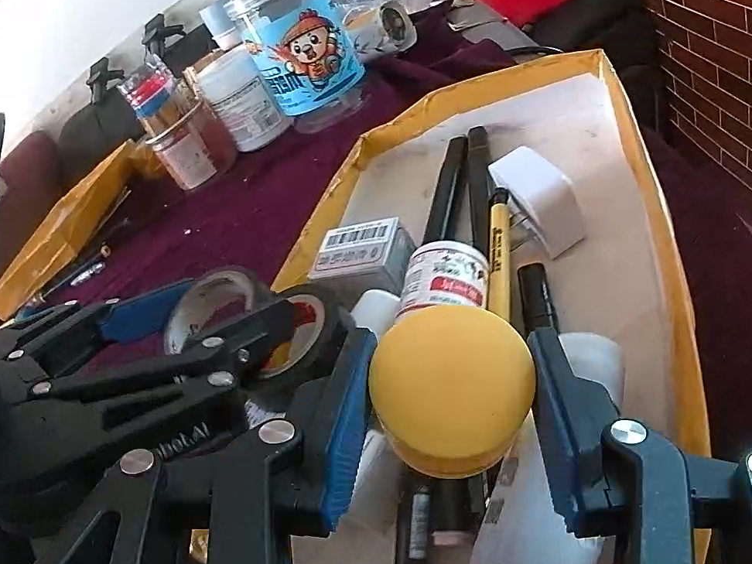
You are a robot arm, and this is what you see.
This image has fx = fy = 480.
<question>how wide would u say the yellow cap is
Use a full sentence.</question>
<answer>From the image, the width of the yellow cap is estimated at 1.5 in.</answer>
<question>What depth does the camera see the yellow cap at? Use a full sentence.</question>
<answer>The range from the camera to the yellow cap is 4.1 in.</answer>
